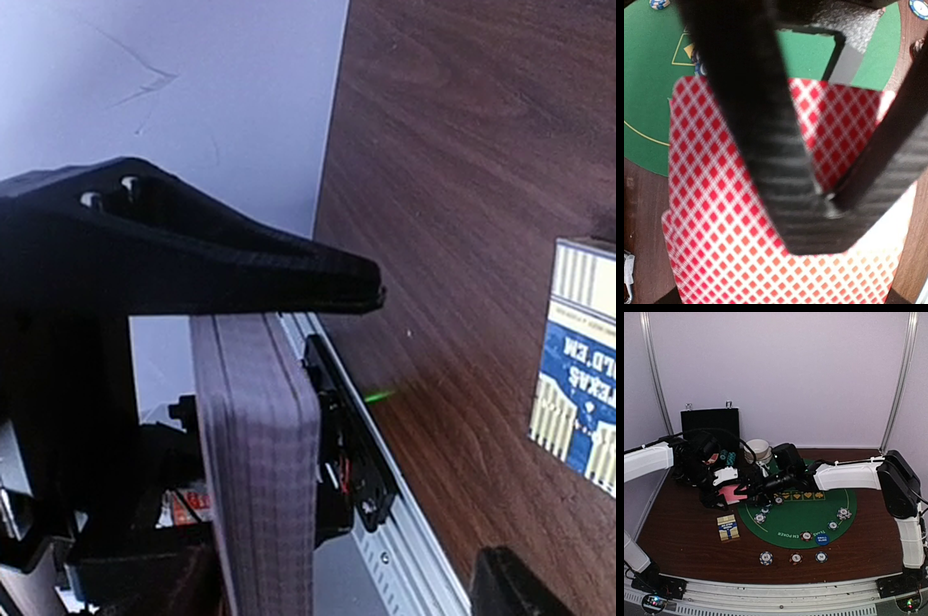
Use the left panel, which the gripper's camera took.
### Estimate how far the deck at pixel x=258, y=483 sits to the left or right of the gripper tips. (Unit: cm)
left: 1.3 centimeters

